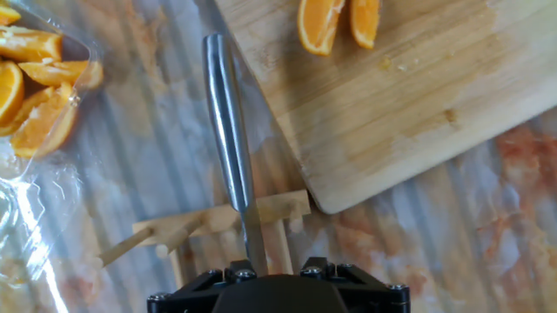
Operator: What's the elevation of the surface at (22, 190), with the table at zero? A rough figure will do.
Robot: 0 inches.
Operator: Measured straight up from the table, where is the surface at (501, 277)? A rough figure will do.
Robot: 0 inches.
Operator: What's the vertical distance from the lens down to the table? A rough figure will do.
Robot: 14 inches.
